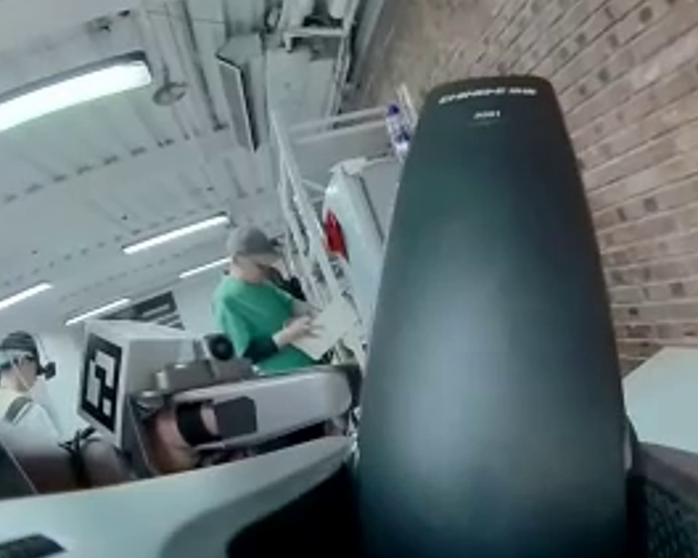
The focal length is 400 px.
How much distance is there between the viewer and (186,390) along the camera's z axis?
237 millimetres

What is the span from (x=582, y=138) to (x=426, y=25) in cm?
99.9

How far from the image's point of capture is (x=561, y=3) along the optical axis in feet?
2.687

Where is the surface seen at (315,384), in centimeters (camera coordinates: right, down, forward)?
(-1.8, 5.3, 20.9)

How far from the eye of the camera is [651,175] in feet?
2.449

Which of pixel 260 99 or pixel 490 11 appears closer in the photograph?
pixel 490 11

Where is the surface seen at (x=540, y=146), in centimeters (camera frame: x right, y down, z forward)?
(5.3, -3.9, 10.1)

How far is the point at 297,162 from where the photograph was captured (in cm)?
173.9

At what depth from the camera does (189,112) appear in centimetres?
321.7

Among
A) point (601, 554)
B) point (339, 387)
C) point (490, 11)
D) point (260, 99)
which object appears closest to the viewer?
point (601, 554)

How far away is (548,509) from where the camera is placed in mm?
74

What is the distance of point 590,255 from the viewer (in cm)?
8.8

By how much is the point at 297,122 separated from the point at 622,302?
2.813m

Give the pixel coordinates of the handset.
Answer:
(490,387)

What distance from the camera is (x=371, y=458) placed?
0.095m

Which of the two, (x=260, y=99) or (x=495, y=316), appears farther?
(x=260, y=99)

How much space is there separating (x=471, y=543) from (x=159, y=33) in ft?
9.194

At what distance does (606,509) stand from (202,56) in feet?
10.208
